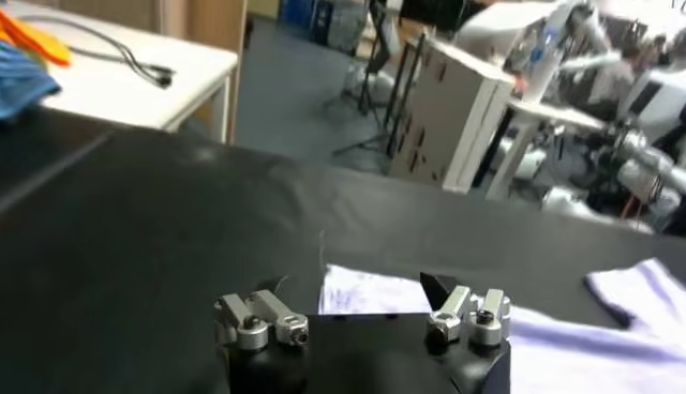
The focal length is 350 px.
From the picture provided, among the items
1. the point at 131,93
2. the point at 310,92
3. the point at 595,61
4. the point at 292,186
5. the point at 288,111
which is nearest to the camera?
the point at 292,186

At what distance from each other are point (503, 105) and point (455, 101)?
193 millimetres

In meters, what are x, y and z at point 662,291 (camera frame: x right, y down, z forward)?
(0.405, 0.119, 0.443)

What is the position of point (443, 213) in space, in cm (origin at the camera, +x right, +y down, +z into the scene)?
(13.8, 2.2, 49.2)

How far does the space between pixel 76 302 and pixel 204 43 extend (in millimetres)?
2005

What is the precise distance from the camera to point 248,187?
0.43 m

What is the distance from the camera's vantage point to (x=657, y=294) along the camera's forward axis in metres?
0.43

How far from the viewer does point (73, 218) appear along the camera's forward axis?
326mm

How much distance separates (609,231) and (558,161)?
136.00 inches

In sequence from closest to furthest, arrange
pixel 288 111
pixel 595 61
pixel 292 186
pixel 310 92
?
pixel 292 186
pixel 595 61
pixel 288 111
pixel 310 92

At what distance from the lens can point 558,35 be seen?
95.86 inches

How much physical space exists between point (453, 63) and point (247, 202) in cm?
123.5

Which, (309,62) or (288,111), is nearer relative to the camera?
(288,111)

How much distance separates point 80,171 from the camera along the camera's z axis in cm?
38.6

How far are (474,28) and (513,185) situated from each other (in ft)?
3.97

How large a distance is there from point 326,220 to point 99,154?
28.5 cm

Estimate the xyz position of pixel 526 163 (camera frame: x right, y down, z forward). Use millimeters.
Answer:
(1444, -274, 2771)

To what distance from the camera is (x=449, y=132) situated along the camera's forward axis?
52.66 inches

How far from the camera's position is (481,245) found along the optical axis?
1.468 feet

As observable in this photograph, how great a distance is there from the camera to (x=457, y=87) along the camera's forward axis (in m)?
1.32

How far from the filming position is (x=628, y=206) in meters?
1.87

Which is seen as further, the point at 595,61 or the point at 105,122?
the point at 595,61

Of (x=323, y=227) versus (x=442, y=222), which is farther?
(x=442, y=222)
